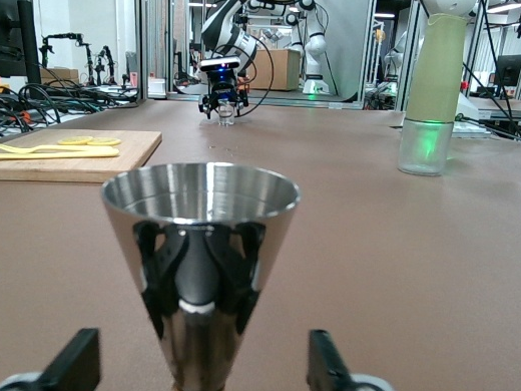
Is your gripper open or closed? It's open.
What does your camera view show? A shiny metal cup stands on a brown tabletop in front of my gripper fingers, with yellow utensils on a wooden board to the left and robot arms, cables and a cardboard box in the background.
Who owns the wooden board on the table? I can't tell from the photo who owns it.
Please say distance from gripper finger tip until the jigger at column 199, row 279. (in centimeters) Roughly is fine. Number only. 10
